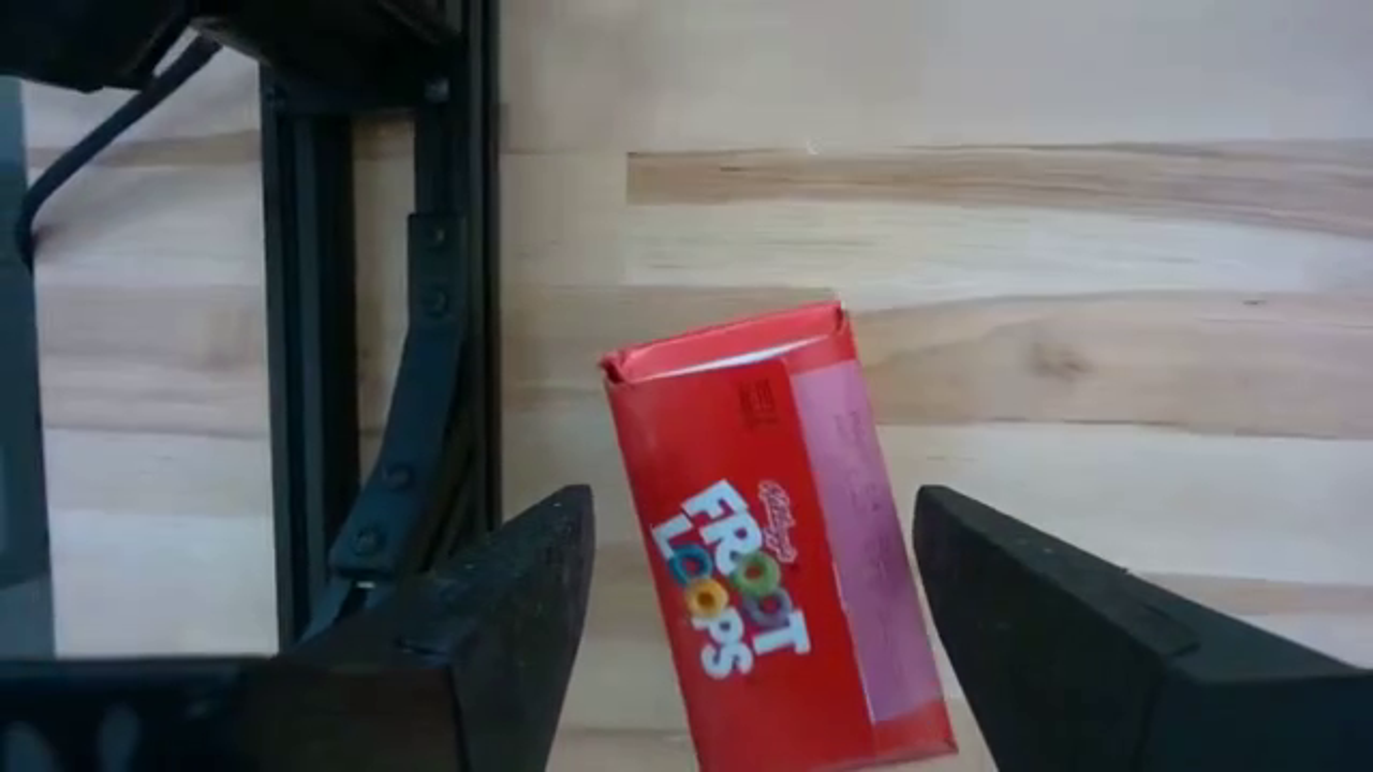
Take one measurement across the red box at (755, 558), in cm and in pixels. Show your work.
Actual span ~ 4.0 cm
Opposite edges: (654, 584), (898, 523)
Apparent span = sqrt((898 - 654)**2 + (584 - 523)**2) = 252 px
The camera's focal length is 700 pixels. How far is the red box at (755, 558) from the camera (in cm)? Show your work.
Depth = focal length * actual span / apparent span = 700 * 4.0 / 252 = 11.1 cm
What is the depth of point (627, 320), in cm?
23.5
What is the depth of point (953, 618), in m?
0.093
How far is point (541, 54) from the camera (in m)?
0.229
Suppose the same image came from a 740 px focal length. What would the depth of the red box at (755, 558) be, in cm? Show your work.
Depth = focal length * actual span / apparent span = 740 * 4.0 / 252 = 11.7 cm
